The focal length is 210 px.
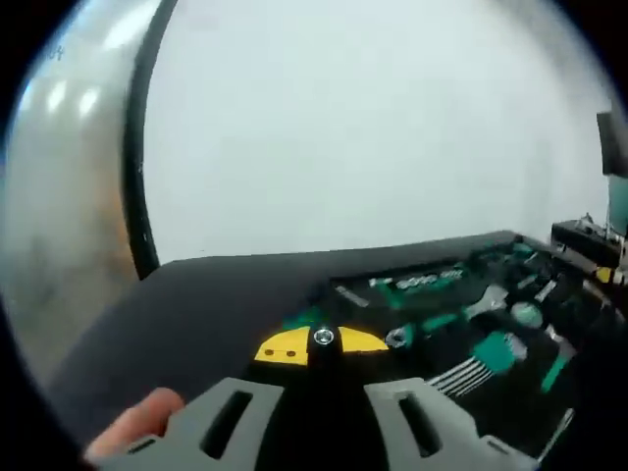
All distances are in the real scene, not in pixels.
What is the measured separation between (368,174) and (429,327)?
1.234 ft

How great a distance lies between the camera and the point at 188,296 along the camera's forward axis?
297mm

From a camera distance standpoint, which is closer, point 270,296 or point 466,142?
point 270,296

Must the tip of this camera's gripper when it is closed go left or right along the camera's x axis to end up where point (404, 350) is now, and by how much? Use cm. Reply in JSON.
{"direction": "right", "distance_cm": 8.1}

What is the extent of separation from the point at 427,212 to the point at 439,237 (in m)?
0.093

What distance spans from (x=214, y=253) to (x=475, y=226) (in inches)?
31.11

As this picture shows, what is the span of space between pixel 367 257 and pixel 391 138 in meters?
0.293

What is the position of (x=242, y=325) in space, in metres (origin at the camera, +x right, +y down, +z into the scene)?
(-0.098, 0.118, 0.240)

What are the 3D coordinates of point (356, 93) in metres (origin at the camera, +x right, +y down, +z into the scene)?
(0.092, -0.337, 0.407)

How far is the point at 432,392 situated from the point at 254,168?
470 mm

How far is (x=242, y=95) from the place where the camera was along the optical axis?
37.7 centimetres

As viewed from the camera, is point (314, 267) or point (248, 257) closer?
point (314, 267)

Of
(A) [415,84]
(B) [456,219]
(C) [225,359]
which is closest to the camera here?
(C) [225,359]

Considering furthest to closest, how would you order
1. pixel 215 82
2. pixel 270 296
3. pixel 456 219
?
pixel 456 219
pixel 215 82
pixel 270 296

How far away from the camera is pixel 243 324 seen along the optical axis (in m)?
0.243

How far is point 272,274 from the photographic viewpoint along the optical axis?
0.386 metres

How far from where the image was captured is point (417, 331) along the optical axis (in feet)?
0.569

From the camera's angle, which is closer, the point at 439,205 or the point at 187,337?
the point at 187,337

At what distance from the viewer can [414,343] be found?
0.521 feet

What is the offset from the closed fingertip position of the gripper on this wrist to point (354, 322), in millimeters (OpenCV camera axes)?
(40, 40, 76)

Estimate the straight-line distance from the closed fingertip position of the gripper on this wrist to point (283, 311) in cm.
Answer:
16.3

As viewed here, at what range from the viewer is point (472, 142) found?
466 millimetres

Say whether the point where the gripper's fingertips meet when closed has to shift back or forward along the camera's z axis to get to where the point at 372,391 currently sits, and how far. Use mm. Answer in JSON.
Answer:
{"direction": "back", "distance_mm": 73}

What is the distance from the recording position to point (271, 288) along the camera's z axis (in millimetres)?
333

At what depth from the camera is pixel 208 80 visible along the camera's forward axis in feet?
1.144

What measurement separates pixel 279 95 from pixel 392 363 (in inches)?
19.81

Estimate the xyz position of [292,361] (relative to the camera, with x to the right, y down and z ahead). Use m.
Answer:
(-0.010, 0.051, 0.072)
